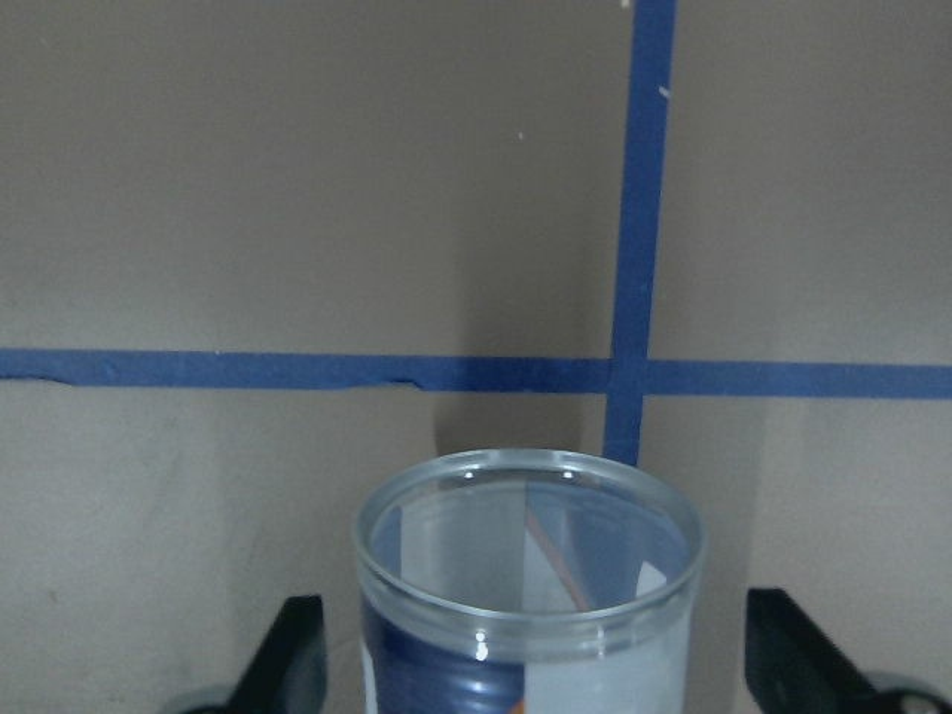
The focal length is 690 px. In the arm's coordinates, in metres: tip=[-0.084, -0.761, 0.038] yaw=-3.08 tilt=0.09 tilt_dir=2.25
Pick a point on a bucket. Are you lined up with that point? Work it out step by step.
Bucket: pixel (527, 573)
Where the gripper would land: (515, 542)
Error right in the image: about 0.003 m
Error up in the image: about -0.010 m
Image right, in the arm's axes = (cos(yaw), sin(yaw)) = (cos(-3.08), sin(-3.08)) = (-0.998, -0.062)
Image up, in the arm's axes = (-sin(yaw), cos(yaw)) = (0.062, -0.998)
Move = error right * image right + error up * image up = 0.003 * (-0.998, -0.062) + (-0.010) * (0.062, -0.998) = (-0.004, 0.010) m
New position = tip + move = (-0.084, -0.761) + (-0.004, 0.010) = (-0.088, -0.751) m
Length of the move = sqrt((-0.004)^2 + 0.010^2) = 0.011 m
Lined up (within 0.02 m)? 0.011 < 0.02, so yes
